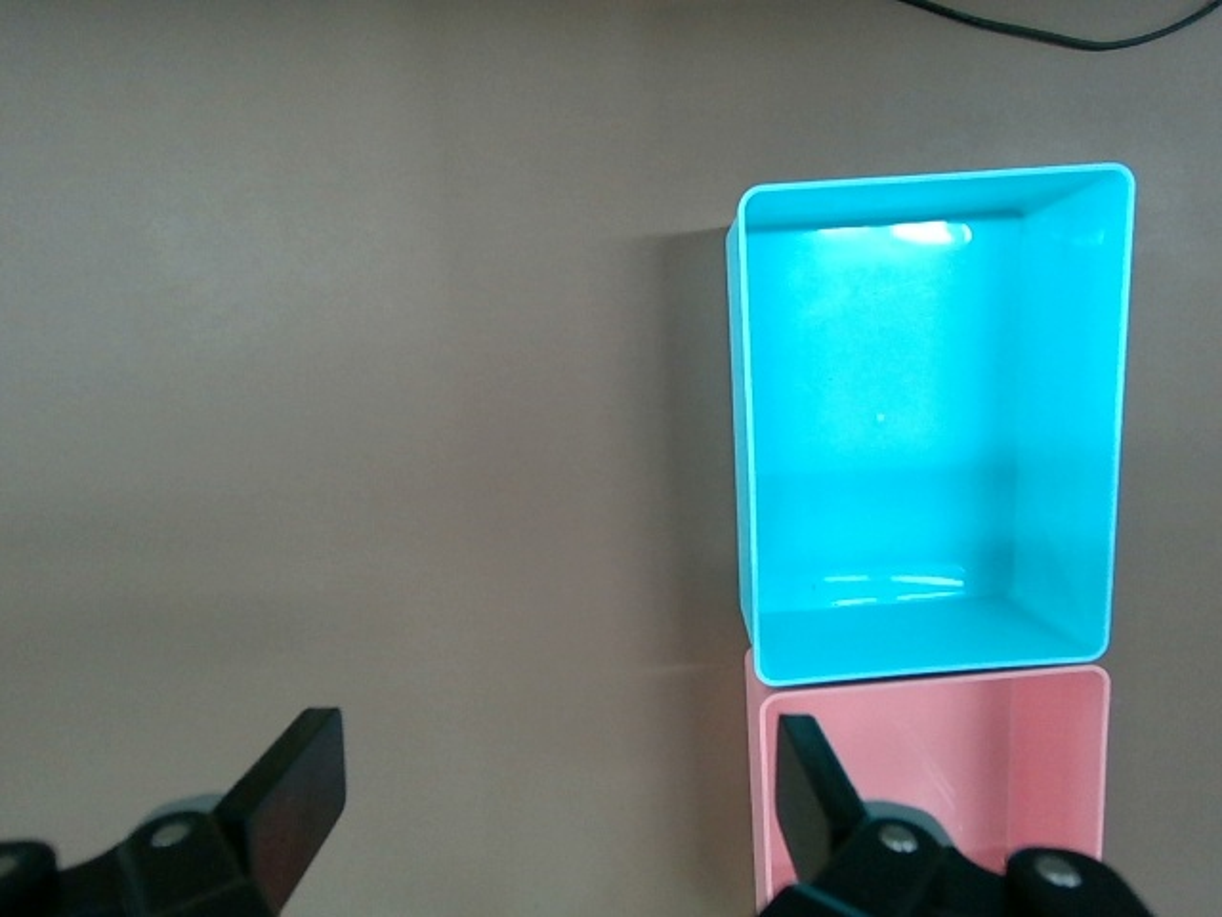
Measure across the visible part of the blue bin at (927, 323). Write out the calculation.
True span ≈ 31.9 cm
Edges: (928, 177), (948, 671)
Span in the image = √((948 − 928)² + (671 − 177)²) = 494 px
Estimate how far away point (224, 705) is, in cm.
58.7
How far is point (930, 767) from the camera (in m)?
0.613
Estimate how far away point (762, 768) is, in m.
0.562
